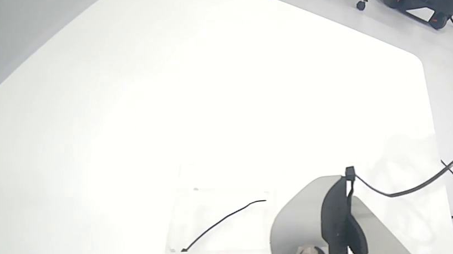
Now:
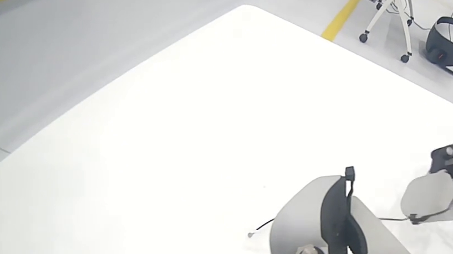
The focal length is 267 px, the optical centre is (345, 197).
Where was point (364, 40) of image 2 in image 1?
out of view
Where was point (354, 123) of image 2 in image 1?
[301, 94]
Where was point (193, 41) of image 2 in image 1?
[90, 19]
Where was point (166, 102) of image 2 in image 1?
[62, 103]
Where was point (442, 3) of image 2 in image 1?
out of view
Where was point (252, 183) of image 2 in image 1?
[185, 187]
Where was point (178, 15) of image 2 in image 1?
out of view
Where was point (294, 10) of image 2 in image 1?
out of view
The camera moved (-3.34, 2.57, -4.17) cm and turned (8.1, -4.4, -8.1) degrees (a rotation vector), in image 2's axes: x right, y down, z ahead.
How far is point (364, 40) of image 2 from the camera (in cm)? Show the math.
Same point in image 1: out of view, so can't triangulate
Estimated depth ≈ 216.0 cm
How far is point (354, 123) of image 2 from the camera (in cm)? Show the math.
Same point in image 1: (301, 94)
Lens distortion: small
Without the rotation = (301, 94) rotated by (-8.1, 4.4, 8.1) degrees = (335, 132)
Disparity in x = 335 − 354 = -19 px
Pixels from centre = 335 − 345 = -10 px
Depth = (focal length × move right − pixels from centre × move ahead) / disparity = (267 × (-3.34) − (-10) × (-4.17)) / (-19) = (-891.78 − 41.7) / (-19) = -933.48 / (-19) = 49.1 cm
